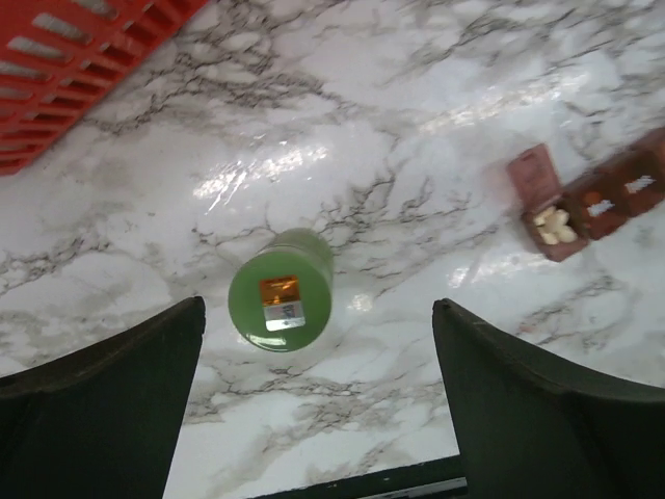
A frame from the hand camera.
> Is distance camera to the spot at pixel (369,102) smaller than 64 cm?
yes
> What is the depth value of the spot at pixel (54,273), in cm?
29.9
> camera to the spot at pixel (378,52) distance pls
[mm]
272
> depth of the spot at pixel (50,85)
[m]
0.217
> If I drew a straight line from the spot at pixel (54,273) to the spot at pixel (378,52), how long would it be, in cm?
28.3
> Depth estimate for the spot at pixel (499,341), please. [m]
0.098
